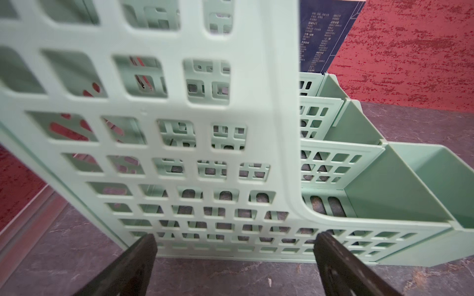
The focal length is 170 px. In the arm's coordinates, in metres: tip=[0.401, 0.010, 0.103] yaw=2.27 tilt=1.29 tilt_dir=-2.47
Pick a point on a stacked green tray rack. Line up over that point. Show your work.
Stacked green tray rack: pixel (179, 153)
Where the gripper would land: (228, 279)
Error right in the image ≈ -0.028 m
Error up in the image ≈ 0.017 m
Image right, in the arm's axes = (cos(yaw), sin(yaw)) = (cos(2.27), sin(2.27)) = (-0.644, 0.765)
Image up, in the arm's axes = (-sin(yaw), cos(yaw)) = (-0.765, -0.644)
Move = error right × image right + error up × image up = -0.028 × (-0.644, 0.765) + 0.017 × (-0.765, -0.644) = (0.005, -0.032) m
Goal = tip + move = (0.401, 0.010) + (0.005, -0.032) = (0.406, -0.022) m
Distance to move = √(0.005² + (-0.032)²) = 0.032 m
Lined up before moving (within 0.02 m)? 0.032 ≥ 0.02, so no
